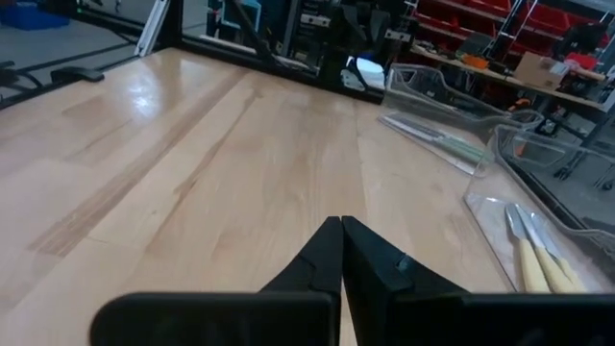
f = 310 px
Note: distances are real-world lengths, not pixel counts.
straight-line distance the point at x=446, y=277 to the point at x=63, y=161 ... 37.5 cm
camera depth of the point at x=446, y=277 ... 30.0 cm
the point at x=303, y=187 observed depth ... 35.7 cm
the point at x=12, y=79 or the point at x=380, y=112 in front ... The point at x=12, y=79
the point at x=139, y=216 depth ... 25.7 cm
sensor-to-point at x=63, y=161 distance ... 28.4 cm
